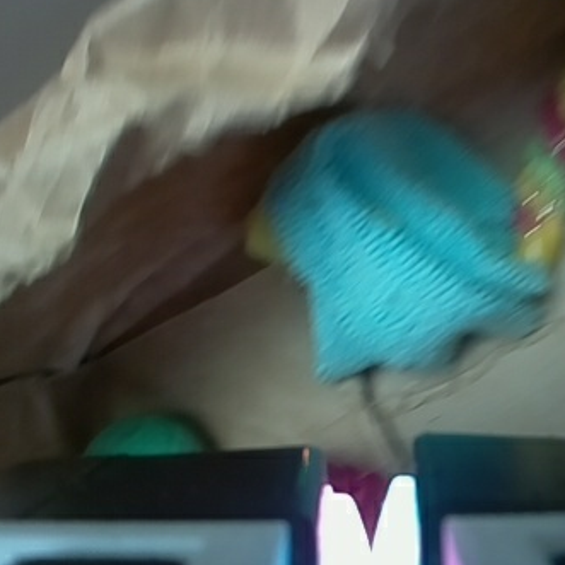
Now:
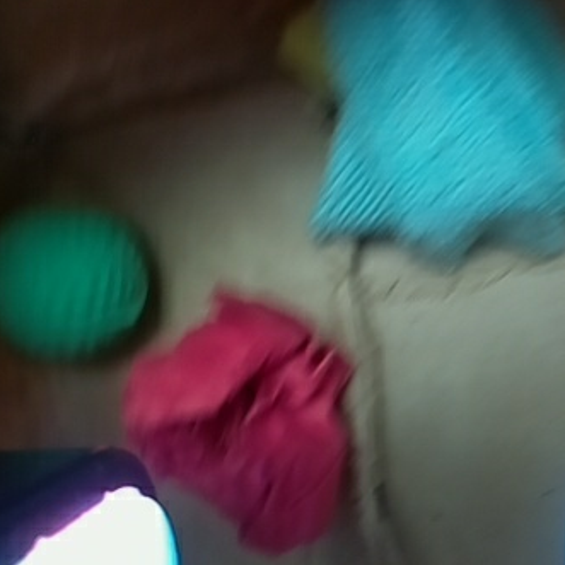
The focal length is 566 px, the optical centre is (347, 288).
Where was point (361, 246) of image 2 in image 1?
[367, 377]
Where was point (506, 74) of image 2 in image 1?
[424, 223]
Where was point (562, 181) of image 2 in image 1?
[505, 284]
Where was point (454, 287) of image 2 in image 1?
[458, 380]
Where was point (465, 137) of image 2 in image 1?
[408, 284]
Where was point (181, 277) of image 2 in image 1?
[232, 439]
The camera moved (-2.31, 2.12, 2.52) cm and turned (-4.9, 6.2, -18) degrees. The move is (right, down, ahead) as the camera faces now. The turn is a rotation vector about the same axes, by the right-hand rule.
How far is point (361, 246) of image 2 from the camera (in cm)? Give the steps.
Match in image 1: (367, 377)
Lens distortion: small
With the camera's turn undone = (367, 377) rotated by (4.9, -6.2, 18) degrees = (286, 321)
Disparity in x = 286 − 361 = -75 px
Pixels from centre = 286 − 347 = -61 px
Depth = (focal length × move right − pixels from centre × move ahead) ÷ disparity = (566 × (-2.31) − (-61) × 2.52) ÷ (-75) = (-1307.46 − (-153.72)) ÷ (-75) = -1153.74 ÷ (-75) = 15.4 cm
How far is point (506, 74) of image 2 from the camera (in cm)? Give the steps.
Match in image 1: (424, 223)
Lens distortion: small
With the camera's turn undone = (424, 223) rotated by (4.9, -6.2, 18) degrees = (388, 193)
Disparity in y = 193 − 74 = 119 px
Pixels from centre = 193 − 288 = -95 px
Depth = (focal length × move down − pixels from centre × move ahead) ÷ disparity = (566 × 2.12 − (-95) × 2.52) ÷ 119 = (1199.92 − (-239.4)) ÷ 119 = 1439.32 ÷ 119 = 12.1 cm
